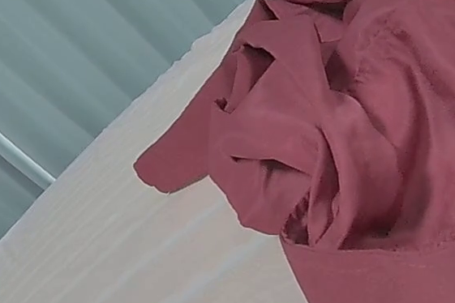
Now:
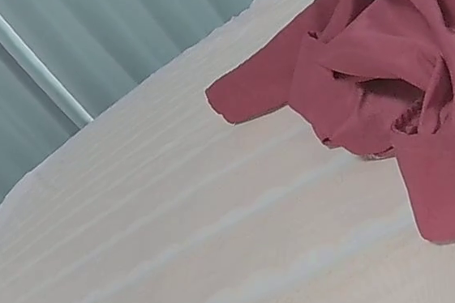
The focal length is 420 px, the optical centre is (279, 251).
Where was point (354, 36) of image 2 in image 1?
[244, 115]
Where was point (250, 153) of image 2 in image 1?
[181, 229]
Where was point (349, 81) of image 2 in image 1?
[250, 162]
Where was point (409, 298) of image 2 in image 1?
out of view
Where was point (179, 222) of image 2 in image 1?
out of view
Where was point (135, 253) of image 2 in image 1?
out of view
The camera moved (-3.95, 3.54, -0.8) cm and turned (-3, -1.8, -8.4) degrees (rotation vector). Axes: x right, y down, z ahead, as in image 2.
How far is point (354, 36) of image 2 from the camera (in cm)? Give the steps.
In image 1: (244, 115)
Lens distortion: too large to triangulate
Depth by eye: about 20.5 cm
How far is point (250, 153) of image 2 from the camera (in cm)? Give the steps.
In image 1: (181, 229)
Lens distortion: small
With the camera's turn undone = (181, 229) rotated by (3, 1.8, 8.4) degrees = (200, 194)
Disparity in x = 200 - 250 = -50 px
Pixels from centre = 200 - 279 = -79 px
Depth = (focal length * move right - pixels from centre * move ahead) / disparity = (420 * (-3.95) - (-79) * (-0.8)) / (-50) = (-1659 - 63.2) / (-50) = -1722.2 / (-50) = 34.4 cm
